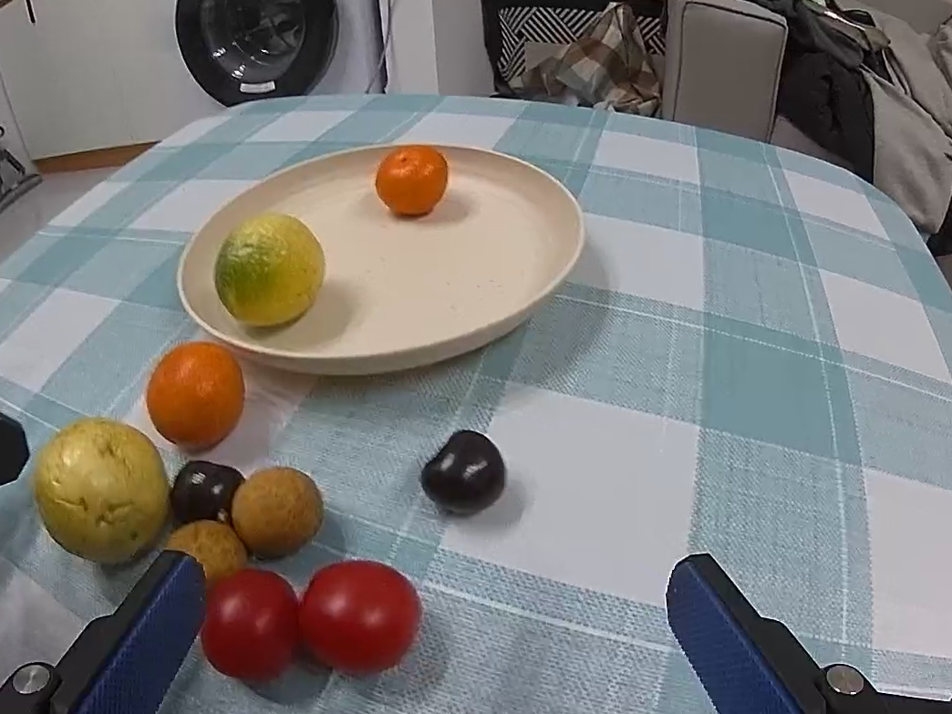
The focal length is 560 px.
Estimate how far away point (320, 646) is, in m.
0.131
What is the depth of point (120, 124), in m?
1.515
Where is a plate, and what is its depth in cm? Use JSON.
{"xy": [434, 286], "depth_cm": 25.6}
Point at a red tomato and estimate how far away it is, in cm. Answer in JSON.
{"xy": [357, 608], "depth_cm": 13.1}
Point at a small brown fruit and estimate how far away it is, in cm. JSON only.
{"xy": [276, 509], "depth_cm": 15.7}
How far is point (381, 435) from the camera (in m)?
0.204
